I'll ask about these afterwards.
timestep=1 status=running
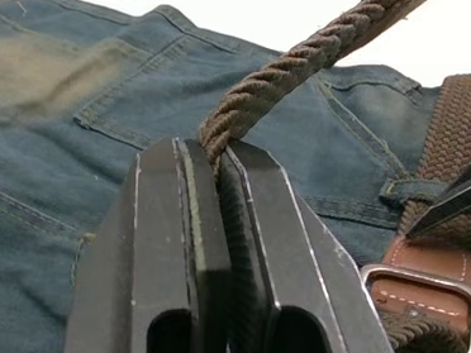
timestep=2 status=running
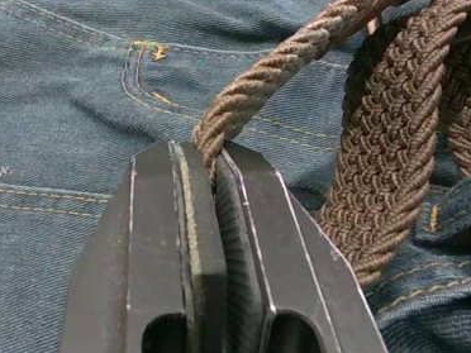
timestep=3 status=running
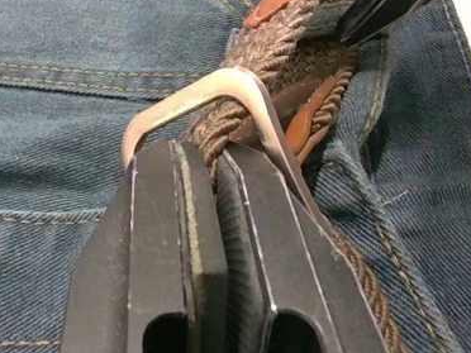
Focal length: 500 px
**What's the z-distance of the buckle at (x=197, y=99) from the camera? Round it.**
10 centimetres

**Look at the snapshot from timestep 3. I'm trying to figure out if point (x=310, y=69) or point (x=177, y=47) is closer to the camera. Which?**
point (x=310, y=69)

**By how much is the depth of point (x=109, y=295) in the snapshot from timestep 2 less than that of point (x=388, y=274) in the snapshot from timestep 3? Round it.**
6 centimetres

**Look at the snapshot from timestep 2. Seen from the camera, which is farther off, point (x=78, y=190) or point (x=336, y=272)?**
point (x=78, y=190)

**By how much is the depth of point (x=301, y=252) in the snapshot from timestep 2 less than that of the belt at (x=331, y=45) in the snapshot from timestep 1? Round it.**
3 centimetres

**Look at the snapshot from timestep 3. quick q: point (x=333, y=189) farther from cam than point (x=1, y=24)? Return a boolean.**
false

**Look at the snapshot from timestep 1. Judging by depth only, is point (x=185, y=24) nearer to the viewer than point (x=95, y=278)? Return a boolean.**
false

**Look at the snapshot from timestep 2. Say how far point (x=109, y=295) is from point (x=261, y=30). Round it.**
18 centimetres

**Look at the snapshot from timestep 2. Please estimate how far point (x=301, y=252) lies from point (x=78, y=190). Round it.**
13 centimetres

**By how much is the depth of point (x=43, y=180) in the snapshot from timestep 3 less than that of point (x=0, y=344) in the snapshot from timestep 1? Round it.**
5 centimetres

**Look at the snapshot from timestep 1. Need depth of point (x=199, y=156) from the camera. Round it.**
8 centimetres

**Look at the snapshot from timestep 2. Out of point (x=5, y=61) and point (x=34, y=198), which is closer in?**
point (x=34, y=198)

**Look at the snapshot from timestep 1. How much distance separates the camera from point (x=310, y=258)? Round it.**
7 centimetres

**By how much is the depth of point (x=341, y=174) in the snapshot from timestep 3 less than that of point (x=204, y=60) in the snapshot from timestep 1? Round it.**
27 centimetres

